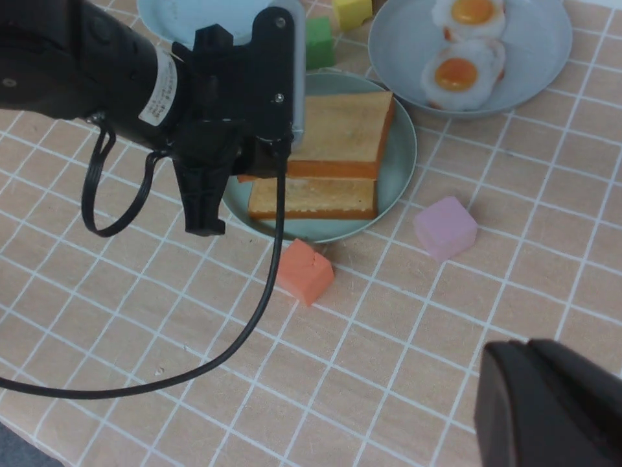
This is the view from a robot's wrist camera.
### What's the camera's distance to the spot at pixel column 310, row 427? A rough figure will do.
44 centimetres.

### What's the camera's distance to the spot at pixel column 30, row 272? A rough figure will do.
55 centimetres.

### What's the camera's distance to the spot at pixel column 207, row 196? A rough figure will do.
38 centimetres.

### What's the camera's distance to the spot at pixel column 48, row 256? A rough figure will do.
55 centimetres.

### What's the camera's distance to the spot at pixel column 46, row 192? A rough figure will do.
59 centimetres.

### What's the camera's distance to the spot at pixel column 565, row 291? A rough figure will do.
46 centimetres.

